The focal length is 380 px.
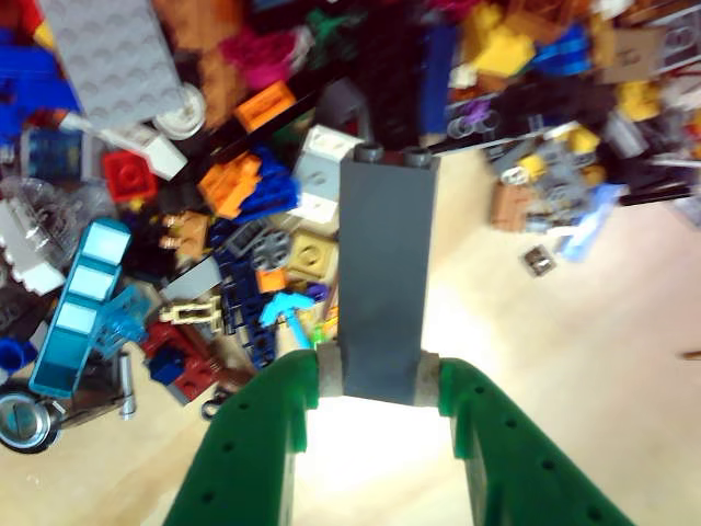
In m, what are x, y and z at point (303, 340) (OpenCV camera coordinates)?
(-0.026, 0.042, 0.220)

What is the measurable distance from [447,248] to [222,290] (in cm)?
13.2

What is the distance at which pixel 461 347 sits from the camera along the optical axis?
0.817ft

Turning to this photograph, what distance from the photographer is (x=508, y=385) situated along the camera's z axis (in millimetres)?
255

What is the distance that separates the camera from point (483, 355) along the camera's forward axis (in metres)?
0.25

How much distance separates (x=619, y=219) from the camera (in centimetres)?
22.3

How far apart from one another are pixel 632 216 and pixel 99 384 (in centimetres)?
32.2

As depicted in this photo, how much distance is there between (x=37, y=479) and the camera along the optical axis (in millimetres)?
259

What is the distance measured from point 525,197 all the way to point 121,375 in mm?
248

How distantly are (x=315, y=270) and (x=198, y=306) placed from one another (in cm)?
6.6

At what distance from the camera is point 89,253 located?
0.588 ft

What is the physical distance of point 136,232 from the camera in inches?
7.50

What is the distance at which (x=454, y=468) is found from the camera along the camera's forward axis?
0.26 m

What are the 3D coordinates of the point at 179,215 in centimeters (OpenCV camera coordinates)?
(-8.2, -2.6, 18.5)

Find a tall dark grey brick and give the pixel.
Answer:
(382, 270)
